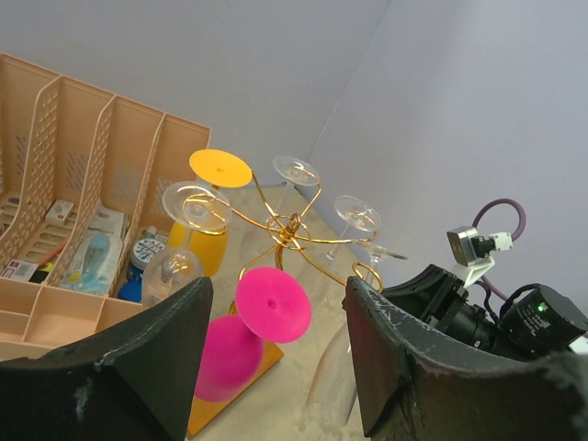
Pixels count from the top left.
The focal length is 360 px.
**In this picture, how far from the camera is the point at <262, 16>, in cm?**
73.7 centimetres

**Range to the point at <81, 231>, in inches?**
24.0 inches

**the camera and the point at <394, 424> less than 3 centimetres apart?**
no

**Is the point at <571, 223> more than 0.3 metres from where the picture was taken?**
yes

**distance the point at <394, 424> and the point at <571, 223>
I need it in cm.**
79.6 centimetres

